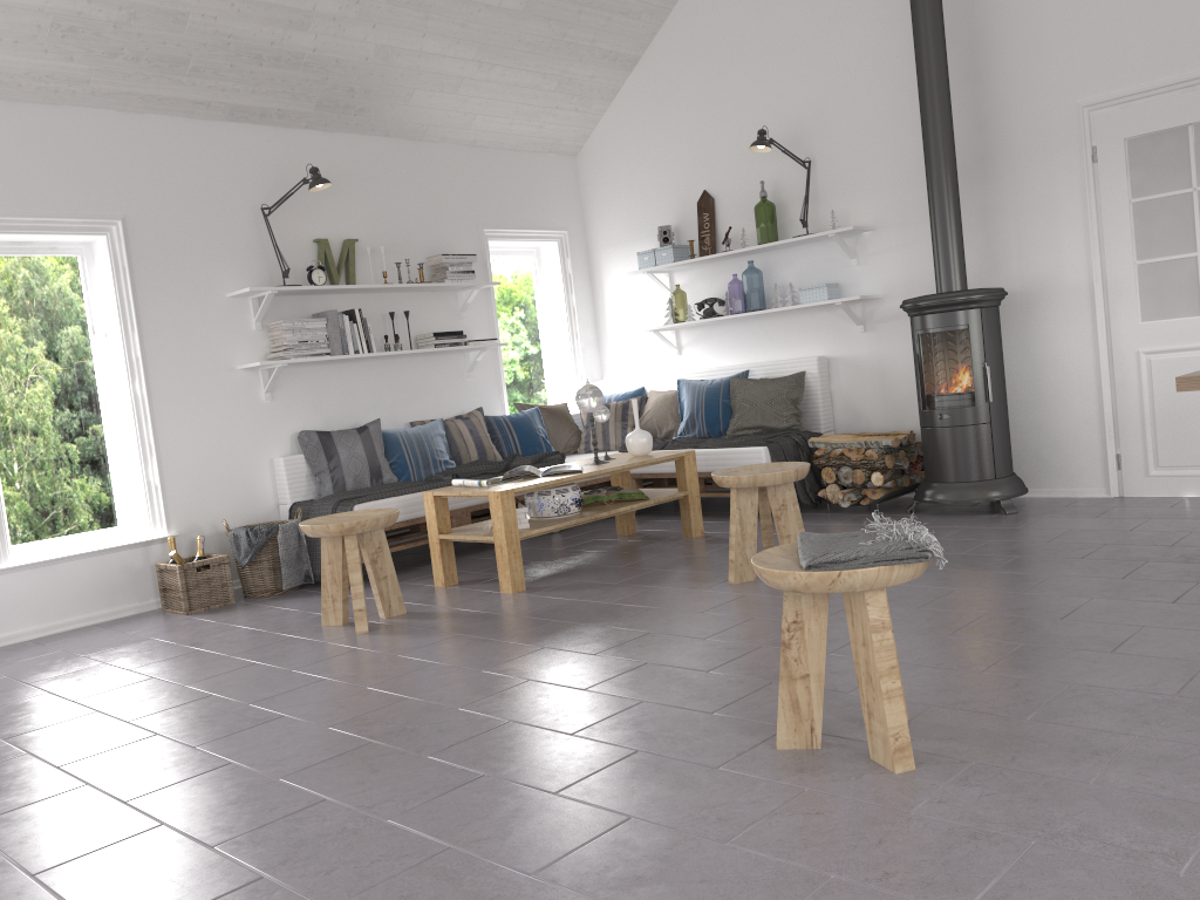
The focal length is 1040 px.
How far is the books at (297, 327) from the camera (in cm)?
609.4
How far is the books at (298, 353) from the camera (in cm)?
609.3
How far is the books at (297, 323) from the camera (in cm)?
607.8
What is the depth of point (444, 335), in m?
6.783
